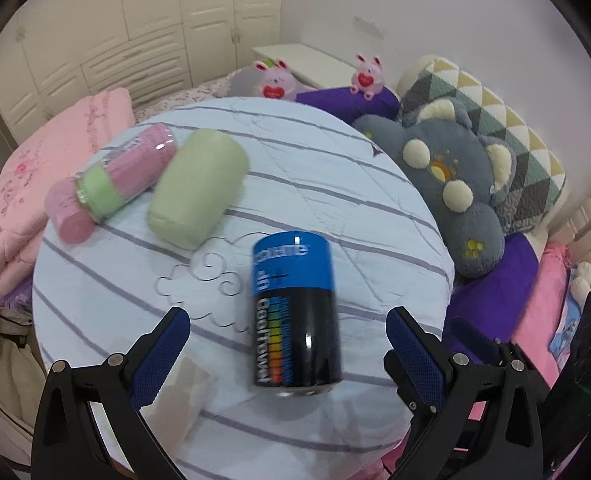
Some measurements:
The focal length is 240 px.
what is distance of the striped bedding at <330, 179> to the camera
Give it in centimeters. A rough figure will do.
It's about 28 cm away.
depth from camera for the cup at <295, 315>
Give it in centimeters. A rough figure will do.
It's about 14 cm away.
Give me the range from the camera to point <118, 335>. Give it in centimeters. A rough figure will do.
Maybe 17 cm.
is point <347, 92> behind point <418, 200> depth-wise
(yes/no)
Yes
What is the Euclidean distance between the striped bedding at <330, 179> and point <118, 335>? Give it in centimeters. A rough figure will do.
Looks like 29 cm.
Next, the distance between point <347, 92> and the cup at <295, 315>. Give it in centimeters. A rough figure will do.
Just about 78 cm.
